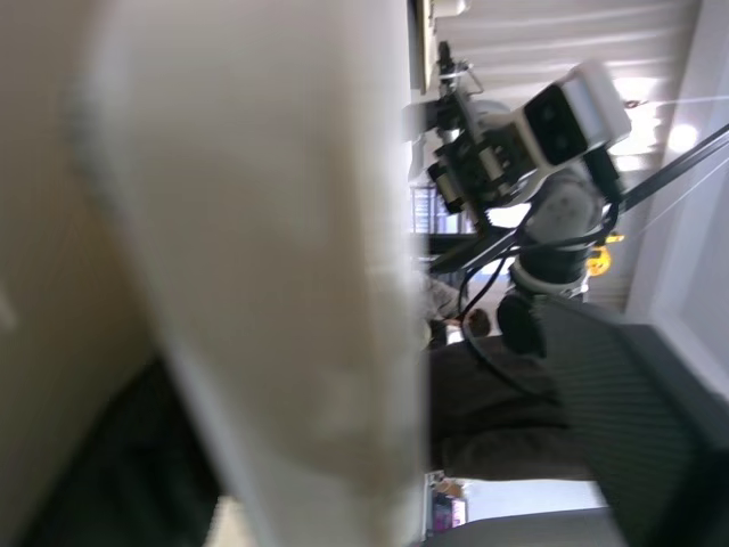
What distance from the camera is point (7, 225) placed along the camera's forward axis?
0.07 m

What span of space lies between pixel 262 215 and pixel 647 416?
0.07 meters

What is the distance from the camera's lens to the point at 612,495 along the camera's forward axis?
0.249 ft

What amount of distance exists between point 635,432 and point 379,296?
0.05 meters

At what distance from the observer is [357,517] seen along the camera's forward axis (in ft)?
0.26

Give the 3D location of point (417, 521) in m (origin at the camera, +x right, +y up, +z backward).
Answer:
(0.010, -0.047, -0.084)

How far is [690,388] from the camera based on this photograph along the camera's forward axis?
0.218ft

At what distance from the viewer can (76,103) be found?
0.205ft

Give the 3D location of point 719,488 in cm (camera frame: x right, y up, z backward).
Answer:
(4.8, -2.9, -6.0)

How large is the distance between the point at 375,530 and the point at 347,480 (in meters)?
0.01

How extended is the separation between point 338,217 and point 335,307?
13 millimetres

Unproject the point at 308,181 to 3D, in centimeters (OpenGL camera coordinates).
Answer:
(-0.8, 1.3, -6.1)

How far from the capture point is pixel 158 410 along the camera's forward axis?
0.227 ft

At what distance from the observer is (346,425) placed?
71mm

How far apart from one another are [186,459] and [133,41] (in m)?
0.06

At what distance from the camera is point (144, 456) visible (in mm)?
68

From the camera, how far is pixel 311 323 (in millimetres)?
68
